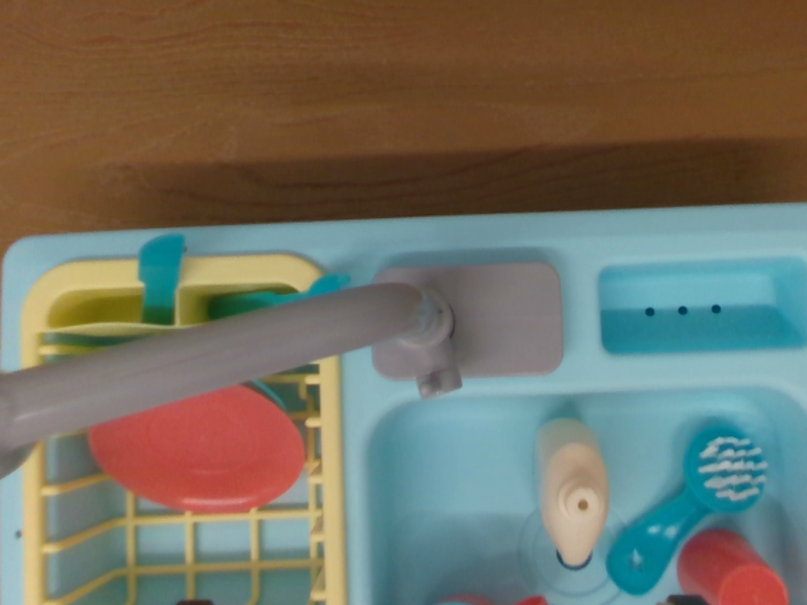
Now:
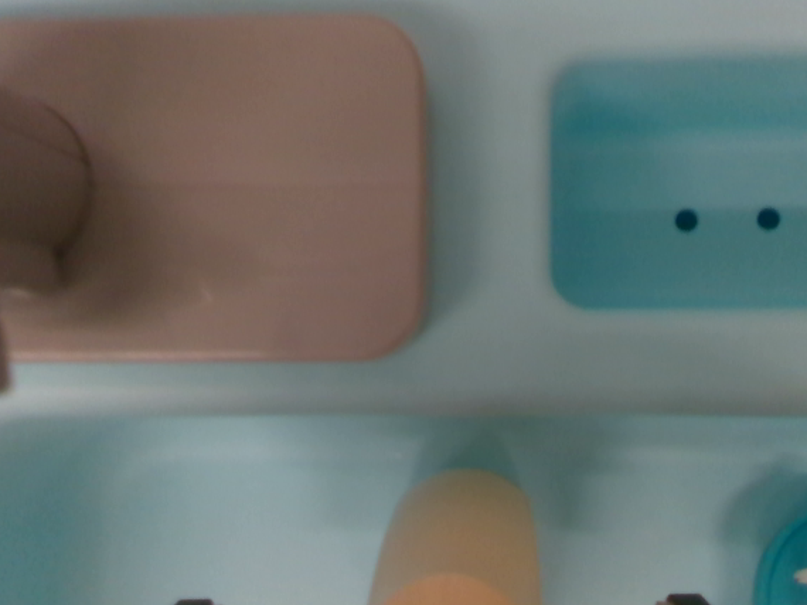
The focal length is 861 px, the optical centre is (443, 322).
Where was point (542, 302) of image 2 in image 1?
[599, 352]
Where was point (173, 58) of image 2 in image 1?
[479, 279]
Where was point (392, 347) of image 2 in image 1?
[553, 370]
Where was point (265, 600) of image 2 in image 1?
[475, 479]
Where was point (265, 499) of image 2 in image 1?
[472, 436]
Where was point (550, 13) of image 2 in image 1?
[597, 251]
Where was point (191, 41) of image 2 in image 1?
[484, 273]
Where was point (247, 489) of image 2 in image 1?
[464, 432]
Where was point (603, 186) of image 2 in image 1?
[615, 299]
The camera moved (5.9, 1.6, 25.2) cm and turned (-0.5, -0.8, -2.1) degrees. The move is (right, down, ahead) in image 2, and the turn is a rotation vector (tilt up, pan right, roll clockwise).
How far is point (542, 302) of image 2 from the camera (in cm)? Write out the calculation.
In image 1: (599, 352)
Lens distortion: small
Without the rotation = (599, 352) rotated by (0.5, 0.8, 2.1) degrees = (610, 350)
Disparity in x = 610 - 542 = 68 px
Pixels from centre = 610 - 443 = 167 px
Depth = (focal length × move right - pixels from centre × move ahead) / disparity = (861 × 5.9 - 167 × 25.2) / 68 = (5079.9 - 4208.4) / 68 = 871.5 / 68 = 12.8 cm
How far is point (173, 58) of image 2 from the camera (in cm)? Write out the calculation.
In image 1: (479, 279)
Lens distortion: small
Without the rotation = (479, 279) rotated by (0.5, 0.8, 2.1) degrees = (493, 273)
Disparity in x = 493 - 173 = 320 px
Pixels from centre = 493 - 443 = 50 px
Depth = (focal length × move right - pixels from centre × move ahead) / disparity = (861 × 5.9 - 50 × 25.2) / 320 = (5079.9 - 1260) / 320 = 3819.9 / 320 = 11.9 cm
